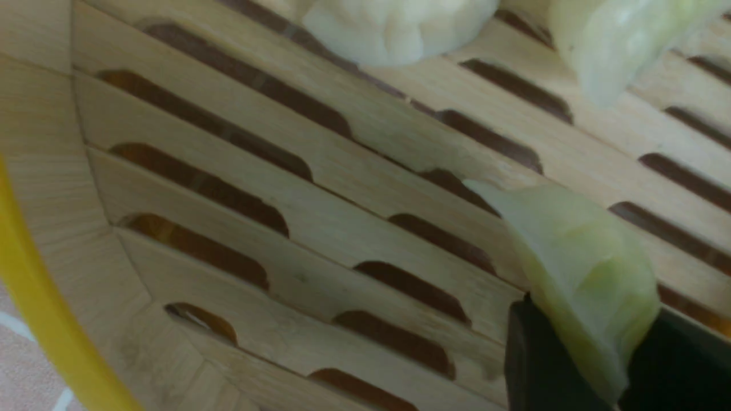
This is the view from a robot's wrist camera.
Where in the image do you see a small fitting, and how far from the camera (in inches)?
The camera can't see the small fitting from here.
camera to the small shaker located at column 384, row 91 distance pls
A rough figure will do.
The camera can't see the small shaker from here.
Compute the depth of point column 294, row 338 in camera coordinates. A rough figure will do.
about 5 inches
What's the depth to point column 567, row 258? A rough figure will do.
about 4 inches
